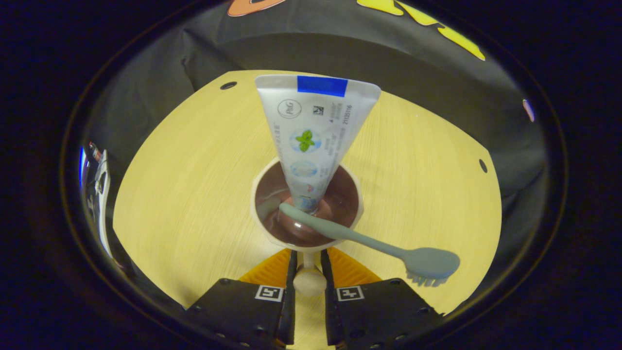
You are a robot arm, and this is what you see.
Operator: From the camera's point of view, which is nearer: the surface at (267, 274) or the surface at (215, 135)?
Robot: The surface at (267, 274)
Operator: What distance separates the surface at (233, 97) from the camera in centimetres? Roughly is fine.
Robot: About 32cm
Operator: Report the depth value at the surface at (228, 154). I need it in centimetres. Roughly is fine.
Robot: About 25cm
Operator: Tell me: the surface at (257, 233) or the surface at (391, 90), which is nearer the camera?
Robot: The surface at (257, 233)
